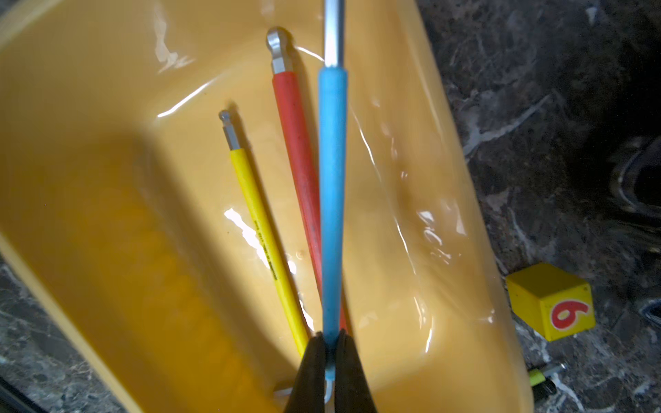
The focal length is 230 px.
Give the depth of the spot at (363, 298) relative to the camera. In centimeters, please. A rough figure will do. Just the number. 15
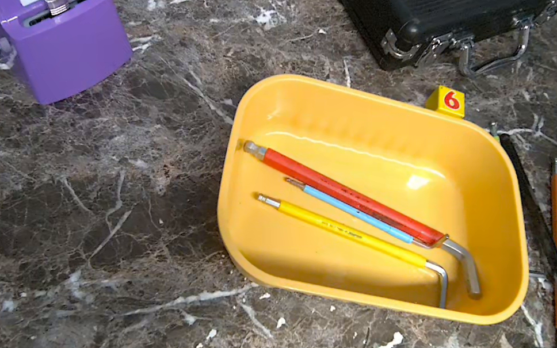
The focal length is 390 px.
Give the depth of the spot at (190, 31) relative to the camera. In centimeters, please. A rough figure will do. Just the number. 40
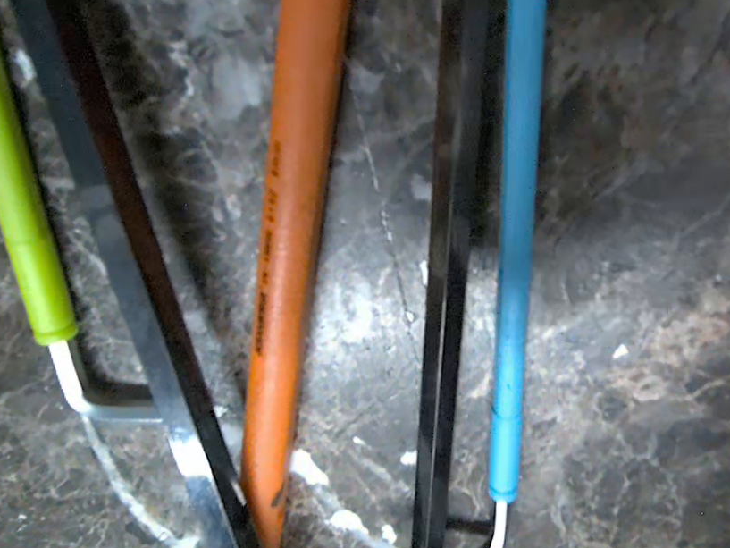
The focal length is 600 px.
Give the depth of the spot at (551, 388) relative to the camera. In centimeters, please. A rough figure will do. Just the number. 13
